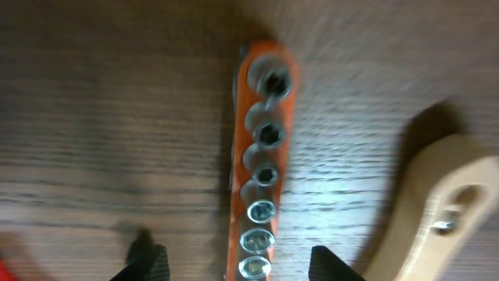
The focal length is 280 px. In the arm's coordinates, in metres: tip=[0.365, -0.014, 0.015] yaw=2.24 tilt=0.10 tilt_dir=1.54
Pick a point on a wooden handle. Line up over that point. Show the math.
Wooden handle: at (458, 177)
Going straight down, the gripper lands at: (234, 235)
Error right in the picture ~ 0.072 m
Error up in the picture ~ 0.026 m
Picture right, in the arm's axes = (cos(yaw), sin(yaw)) = (cos(2.24), sin(2.24)) = (-0.620, 0.784)
Picture up, in the arm's axes = (-sin(yaw), cos(yaw)) = (-0.784, -0.620)
Move = error right * picture right + error up * picture up = 0.072 * (-0.620, 0.784) + 0.026 * (-0.784, -0.620) = (-0.065, 0.040) m
Target = tip + move = (0.365, -0.014) + (-0.065, 0.040) = (0.300, 0.026) m
Distance to move = sqrt((-0.065)**2 + 0.040**2) = 0.076 m
Lined up before the move (within 0.02 m)? 0.076 >= 0.02, so no
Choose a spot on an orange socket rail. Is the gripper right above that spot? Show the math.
Orange socket rail: at (249, 96)
Going straight down, the gripper lands at: (234, 235)
Error right in the picture ~ 0.004 m
Error up in the picture ~ 0.053 m
Picture right, in the arm's axes = (cos(yaw), sin(yaw)) = (cos(2.24), sin(2.24)) = (-0.620, 0.784)
Picture up, in the arm's axes = (-sin(yaw), cos(yaw)) = (-0.784, -0.620)
Move = error right * picture right + error up * picture up = 0.004 * (-0.620, 0.784) + 0.053 * (-0.784, -0.620) = (-0.044, -0.030) m
Target = tip + move = (0.365, -0.014) + (-0.044, -0.030) = (0.321, -0.044) m
Distance to move = sqrt((-0.044)**2 + (-0.030)**2) = 0.053 m
Lined up (within 0.02 m)? 0.053 >= 0.02, so no
